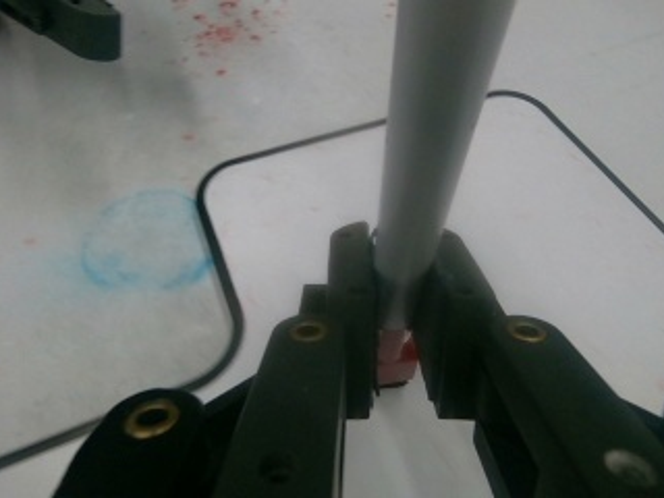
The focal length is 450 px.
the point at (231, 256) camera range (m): 0.16
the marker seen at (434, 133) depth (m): 0.06
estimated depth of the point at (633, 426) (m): 0.05
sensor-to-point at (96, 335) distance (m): 0.14
